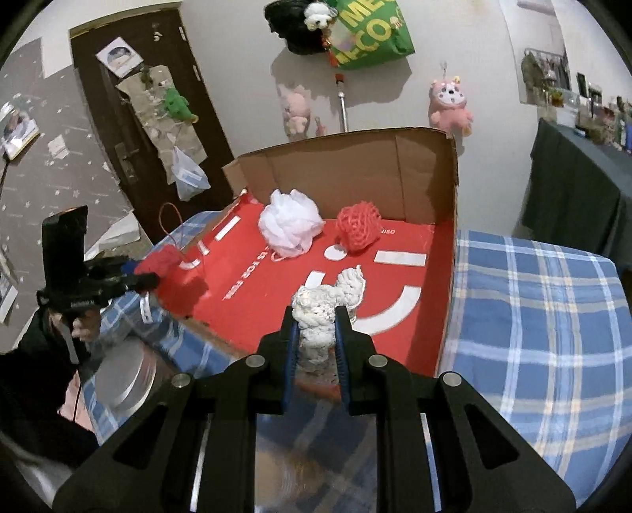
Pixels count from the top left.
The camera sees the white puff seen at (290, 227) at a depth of 33.2 centimetres.
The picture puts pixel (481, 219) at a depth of 104.4 centimetres.
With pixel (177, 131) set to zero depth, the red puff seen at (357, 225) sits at -87.7 centimetres.
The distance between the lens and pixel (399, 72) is 79.5 centimetres.
